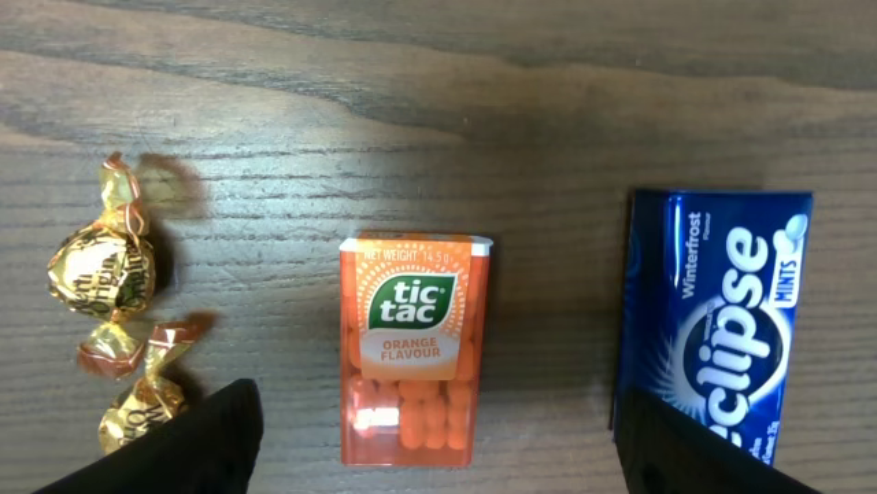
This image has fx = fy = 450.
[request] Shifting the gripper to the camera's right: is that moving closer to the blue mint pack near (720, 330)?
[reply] Yes
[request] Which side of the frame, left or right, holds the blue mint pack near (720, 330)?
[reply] Right
